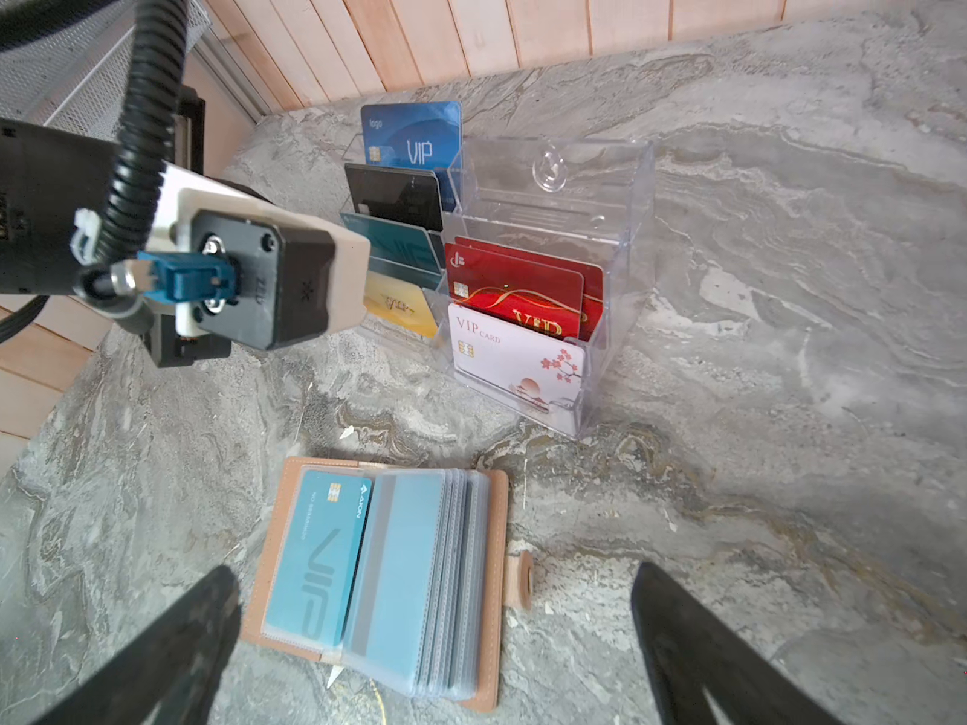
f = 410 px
Which way, right or left, is the wrong direction to pan the camera to centre the teal credit card located at (321, 547)?
(1) left
(2) right
-> 2
In an image editor, if I drag the gripper horizontally until it overlaps the teal credit card located at (321, 547), which direction, right or left, do I drag?
(1) left
(2) right
-> 1
